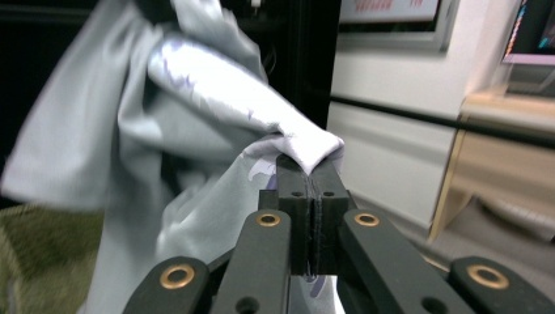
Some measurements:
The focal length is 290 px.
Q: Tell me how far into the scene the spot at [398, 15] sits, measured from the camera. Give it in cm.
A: It's 132.5cm away.
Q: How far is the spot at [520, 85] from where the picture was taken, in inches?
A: Estimated at 57.2in.
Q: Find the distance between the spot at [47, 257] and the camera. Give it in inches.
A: I'd say 16.3in.
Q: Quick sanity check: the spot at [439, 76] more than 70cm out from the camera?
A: Yes
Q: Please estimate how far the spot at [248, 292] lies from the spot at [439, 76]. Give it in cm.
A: That's roughly 148.1cm.
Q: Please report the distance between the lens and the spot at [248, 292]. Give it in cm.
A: The spot at [248, 292] sits about 5.0cm away.
